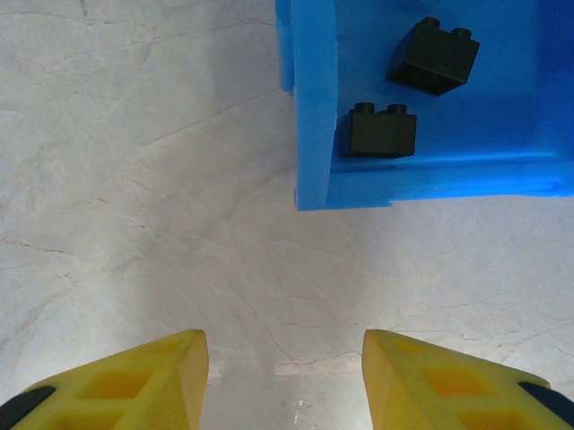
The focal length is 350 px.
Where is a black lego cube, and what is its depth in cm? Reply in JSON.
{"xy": [433, 58], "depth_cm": 16.4}
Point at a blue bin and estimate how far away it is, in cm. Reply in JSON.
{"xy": [495, 136], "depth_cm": 19.8}
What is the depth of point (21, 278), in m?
0.211
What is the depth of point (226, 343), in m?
0.215
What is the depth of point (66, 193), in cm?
20.5
